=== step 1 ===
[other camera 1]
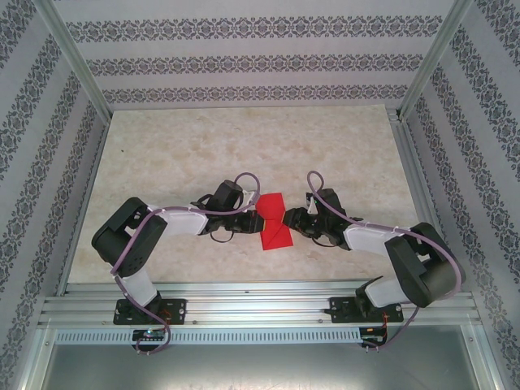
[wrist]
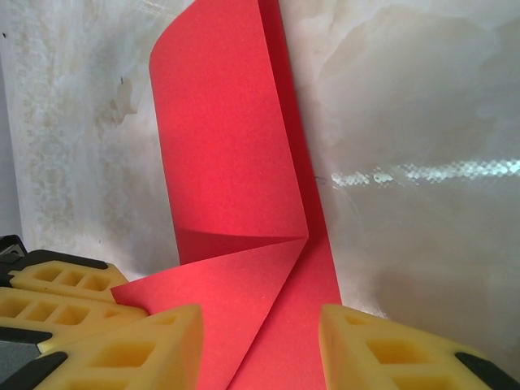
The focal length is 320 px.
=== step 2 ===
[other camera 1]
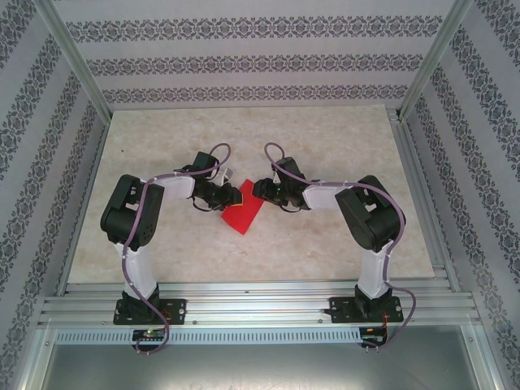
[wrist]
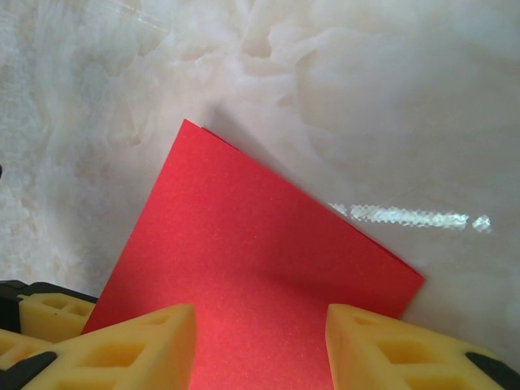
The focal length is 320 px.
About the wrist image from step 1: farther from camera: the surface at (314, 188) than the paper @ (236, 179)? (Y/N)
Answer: N
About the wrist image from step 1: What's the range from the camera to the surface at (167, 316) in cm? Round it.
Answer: 8
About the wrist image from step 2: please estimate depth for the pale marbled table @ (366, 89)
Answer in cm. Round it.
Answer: 9
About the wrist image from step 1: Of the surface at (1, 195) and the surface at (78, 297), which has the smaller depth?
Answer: surface at (78, 297)
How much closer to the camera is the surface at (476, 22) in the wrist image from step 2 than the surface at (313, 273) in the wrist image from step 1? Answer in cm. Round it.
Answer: 4
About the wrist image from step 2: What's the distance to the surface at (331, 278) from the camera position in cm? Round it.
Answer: 9
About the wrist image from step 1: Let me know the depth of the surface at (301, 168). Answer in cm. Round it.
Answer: 11
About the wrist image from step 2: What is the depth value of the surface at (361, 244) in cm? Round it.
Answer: 9
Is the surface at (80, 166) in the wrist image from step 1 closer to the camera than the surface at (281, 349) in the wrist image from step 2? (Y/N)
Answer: N
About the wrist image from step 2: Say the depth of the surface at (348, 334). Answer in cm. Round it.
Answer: 7
